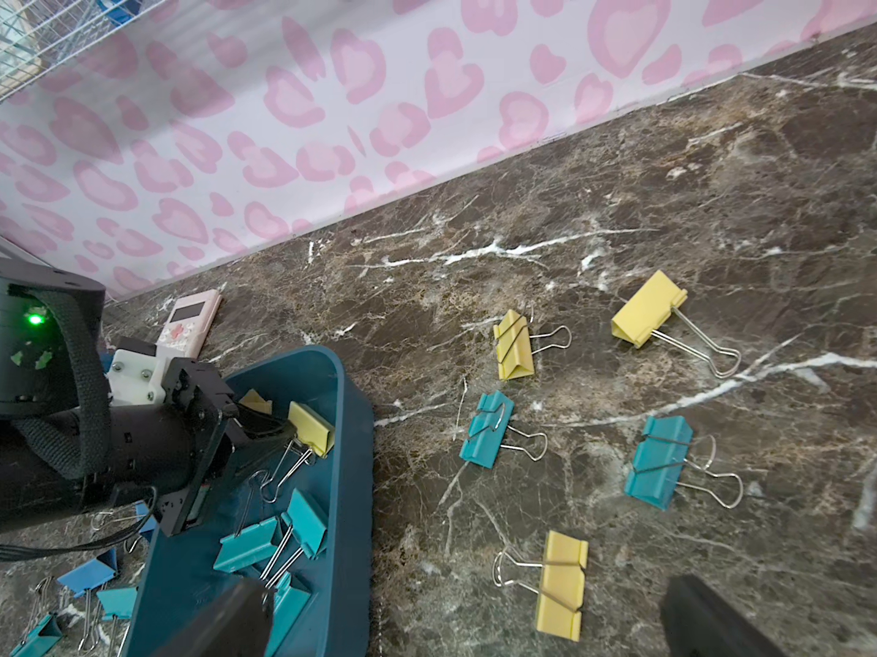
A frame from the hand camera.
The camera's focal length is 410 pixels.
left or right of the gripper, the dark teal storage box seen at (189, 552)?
Left, that's it.

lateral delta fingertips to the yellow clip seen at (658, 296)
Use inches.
About 6 inches right.

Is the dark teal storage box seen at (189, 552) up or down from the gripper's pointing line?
Move down.

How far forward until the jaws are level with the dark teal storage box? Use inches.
It's 6 inches.

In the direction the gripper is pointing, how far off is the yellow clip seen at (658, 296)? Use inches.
Estimated 9 inches.

